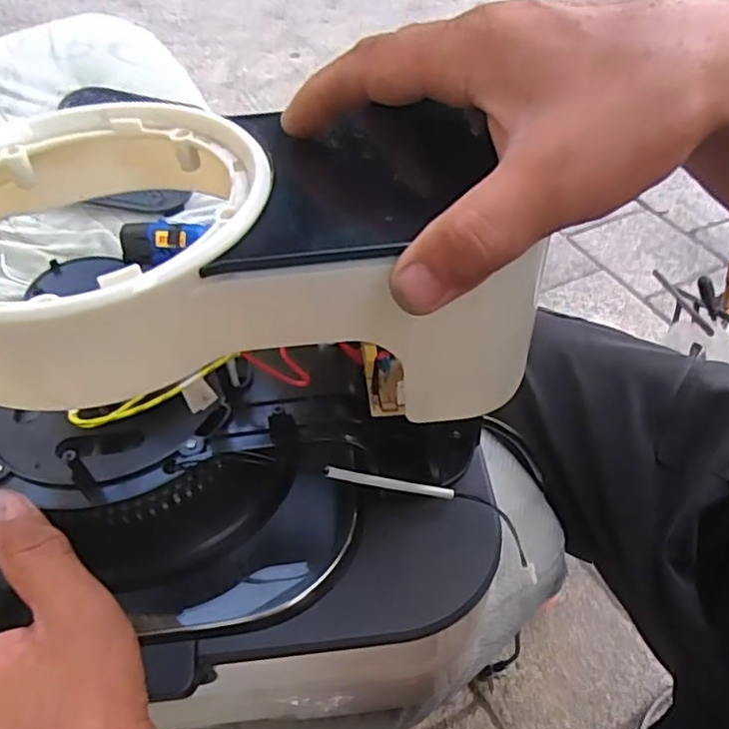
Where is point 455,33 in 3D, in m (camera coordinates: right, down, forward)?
(0.033, -0.115, 0.248)

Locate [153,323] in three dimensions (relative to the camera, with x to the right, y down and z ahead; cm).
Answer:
(-7.8, -1.3, 24.1)

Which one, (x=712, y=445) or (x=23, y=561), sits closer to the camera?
(x=23, y=561)

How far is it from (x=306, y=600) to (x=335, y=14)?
2446 mm

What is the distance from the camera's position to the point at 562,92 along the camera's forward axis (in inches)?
9.10

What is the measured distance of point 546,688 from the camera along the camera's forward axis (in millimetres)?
810

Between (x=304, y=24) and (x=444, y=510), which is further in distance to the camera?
(x=304, y=24)

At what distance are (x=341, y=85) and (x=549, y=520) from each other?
1.232 ft

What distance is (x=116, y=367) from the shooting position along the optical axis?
246 millimetres

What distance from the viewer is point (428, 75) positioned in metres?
0.26

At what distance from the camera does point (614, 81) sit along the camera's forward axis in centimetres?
22.6

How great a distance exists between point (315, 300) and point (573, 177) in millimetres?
103

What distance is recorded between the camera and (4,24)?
6.898ft

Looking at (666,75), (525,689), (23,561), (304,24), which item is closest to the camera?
(666,75)

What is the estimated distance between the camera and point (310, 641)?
29.8 centimetres

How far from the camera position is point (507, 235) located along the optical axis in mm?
226

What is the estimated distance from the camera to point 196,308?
247 millimetres

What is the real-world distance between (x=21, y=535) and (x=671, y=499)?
16.93 inches

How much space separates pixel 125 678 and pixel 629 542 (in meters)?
0.37

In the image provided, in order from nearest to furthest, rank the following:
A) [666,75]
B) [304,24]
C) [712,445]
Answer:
[666,75] < [712,445] < [304,24]

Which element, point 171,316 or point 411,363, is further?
point 411,363

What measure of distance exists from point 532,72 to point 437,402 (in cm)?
13.9

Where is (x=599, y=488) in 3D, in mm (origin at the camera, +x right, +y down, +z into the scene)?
(186, 100, 492)
